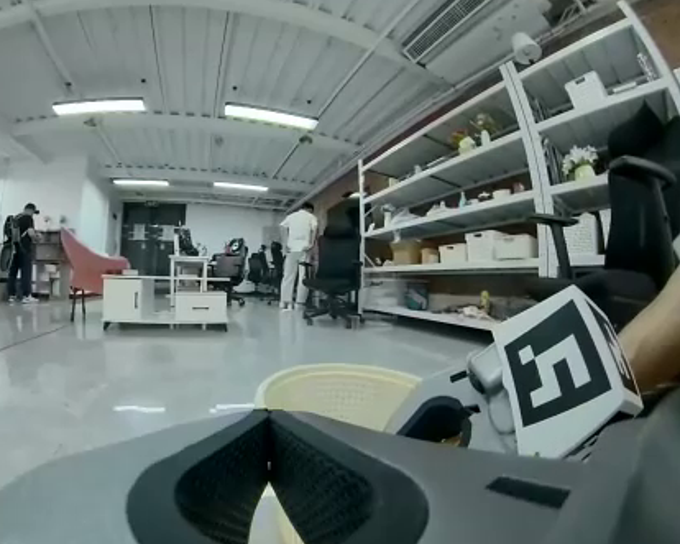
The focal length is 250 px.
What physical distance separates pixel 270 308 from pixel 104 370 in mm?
3005

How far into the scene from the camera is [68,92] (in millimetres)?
1570

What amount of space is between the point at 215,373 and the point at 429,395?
3.317ft

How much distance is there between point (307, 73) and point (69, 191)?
4.444 meters

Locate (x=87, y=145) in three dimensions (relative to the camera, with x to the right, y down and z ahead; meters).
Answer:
(-4.335, -2.496, 2.756)

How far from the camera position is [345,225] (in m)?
2.986

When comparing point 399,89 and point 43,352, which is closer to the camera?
point 43,352

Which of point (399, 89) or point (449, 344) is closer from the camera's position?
point (449, 344)

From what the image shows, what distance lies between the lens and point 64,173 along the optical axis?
8.438 ft

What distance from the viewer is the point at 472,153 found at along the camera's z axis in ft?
6.215

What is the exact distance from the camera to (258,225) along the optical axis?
5.885 meters

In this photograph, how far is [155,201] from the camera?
4456 mm

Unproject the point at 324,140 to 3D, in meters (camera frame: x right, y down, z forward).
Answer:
(-0.178, -2.241, 4.055)

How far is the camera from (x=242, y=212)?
571.8 centimetres

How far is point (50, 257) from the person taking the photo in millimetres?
2366

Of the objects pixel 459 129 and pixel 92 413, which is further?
pixel 459 129

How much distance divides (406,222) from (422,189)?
47.6 centimetres

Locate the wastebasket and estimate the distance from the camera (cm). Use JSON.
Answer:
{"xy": [339, 395], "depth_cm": 43.4}
